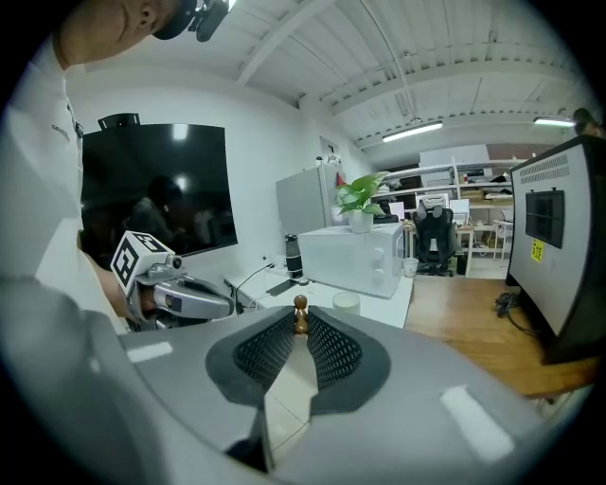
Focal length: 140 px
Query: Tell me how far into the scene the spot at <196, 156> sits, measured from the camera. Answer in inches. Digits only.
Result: 23.2
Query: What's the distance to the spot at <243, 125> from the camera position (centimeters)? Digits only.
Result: 110.2
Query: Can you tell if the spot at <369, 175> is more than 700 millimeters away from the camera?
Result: No
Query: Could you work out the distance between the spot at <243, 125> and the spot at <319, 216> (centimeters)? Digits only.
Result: 115.0
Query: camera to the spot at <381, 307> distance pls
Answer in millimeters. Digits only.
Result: 449
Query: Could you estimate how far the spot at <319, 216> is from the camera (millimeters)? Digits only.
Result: 1141
